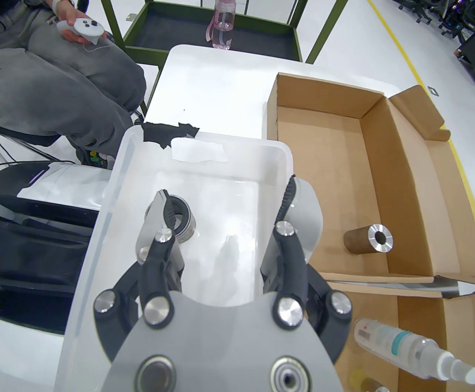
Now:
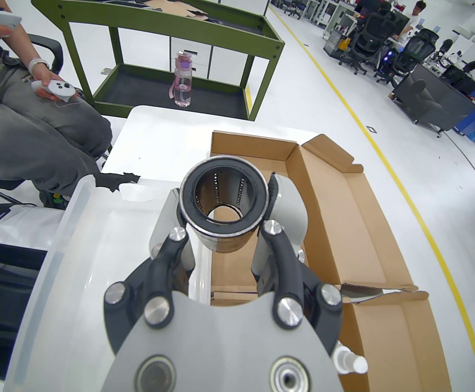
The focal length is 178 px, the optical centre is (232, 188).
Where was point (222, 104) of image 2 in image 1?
[267, 49]
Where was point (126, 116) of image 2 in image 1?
[162, 62]
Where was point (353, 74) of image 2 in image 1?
[416, 22]
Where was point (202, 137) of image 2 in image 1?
[255, 85]
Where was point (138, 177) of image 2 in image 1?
[196, 130]
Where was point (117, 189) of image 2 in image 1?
[169, 145]
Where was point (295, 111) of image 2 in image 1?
[345, 62]
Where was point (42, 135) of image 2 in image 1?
[74, 83]
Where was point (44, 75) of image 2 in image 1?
[69, 13]
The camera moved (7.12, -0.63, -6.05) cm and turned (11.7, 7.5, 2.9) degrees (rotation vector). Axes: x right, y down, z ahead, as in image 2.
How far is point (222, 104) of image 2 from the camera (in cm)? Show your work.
In image 1: (267, 49)
Lens distortion: too large to triangulate
Depth by eye ≈ 90.0 cm
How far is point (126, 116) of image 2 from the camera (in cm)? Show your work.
In image 1: (162, 62)
Lens distortion: too large to triangulate
Depth by eye ≈ 70.8 cm
